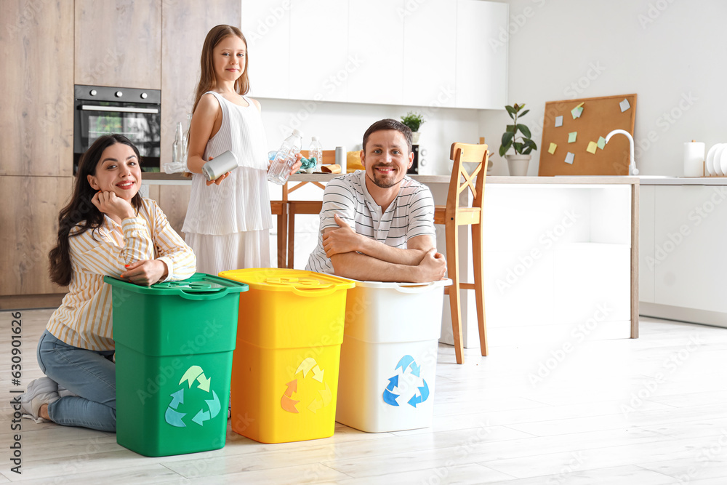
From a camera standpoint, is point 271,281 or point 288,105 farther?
point 288,105

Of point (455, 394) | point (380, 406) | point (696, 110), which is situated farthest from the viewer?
point (696, 110)

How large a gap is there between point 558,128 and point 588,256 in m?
2.10

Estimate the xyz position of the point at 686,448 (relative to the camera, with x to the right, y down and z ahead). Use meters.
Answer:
(0.93, 0.59, 2.22)

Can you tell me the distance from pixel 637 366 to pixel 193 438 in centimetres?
212

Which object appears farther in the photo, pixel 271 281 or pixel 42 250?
pixel 42 250

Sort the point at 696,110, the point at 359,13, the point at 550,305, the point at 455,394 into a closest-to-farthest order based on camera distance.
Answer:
the point at 455,394 < the point at 550,305 < the point at 696,110 < the point at 359,13

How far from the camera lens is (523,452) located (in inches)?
84.7

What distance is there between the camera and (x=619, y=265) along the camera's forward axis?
4.12 meters

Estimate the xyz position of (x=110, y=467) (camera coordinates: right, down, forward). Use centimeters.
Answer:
(-64, 57, 195)

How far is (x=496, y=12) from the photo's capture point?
6.39 meters

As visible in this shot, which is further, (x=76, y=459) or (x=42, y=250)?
(x=42, y=250)

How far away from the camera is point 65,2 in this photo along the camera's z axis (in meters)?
4.57

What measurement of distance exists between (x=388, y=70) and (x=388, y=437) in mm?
4226

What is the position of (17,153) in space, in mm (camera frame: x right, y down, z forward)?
(-2044, -529, 4539)

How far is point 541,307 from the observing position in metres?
3.91

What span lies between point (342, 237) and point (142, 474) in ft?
2.97

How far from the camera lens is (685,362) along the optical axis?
347 cm

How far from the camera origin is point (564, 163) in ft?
19.1

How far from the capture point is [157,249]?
2.30m

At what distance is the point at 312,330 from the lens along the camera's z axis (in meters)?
2.15

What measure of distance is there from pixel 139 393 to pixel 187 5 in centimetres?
351

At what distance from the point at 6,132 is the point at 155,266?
3.01 metres
